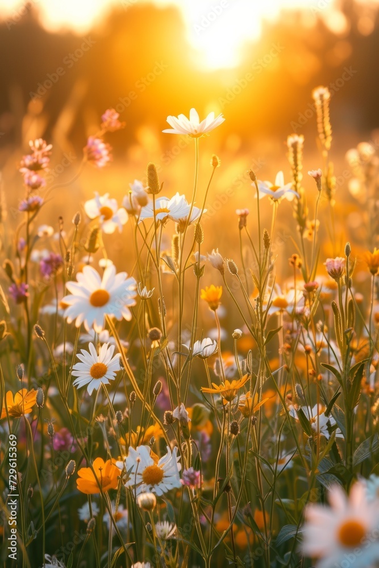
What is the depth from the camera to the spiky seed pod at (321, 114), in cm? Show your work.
Edge pixels: (322, 86), (324, 151)
Physical size parallel to the image plane ≈ 6.1 cm
Size in the image = √((324 - 322)² + (151 - 86)²) = 65 px
Focal length ≈ 1520 px
Depth = focal length · physical size / size in the image = 1520 · 6.1 / 65 = 142.6 cm
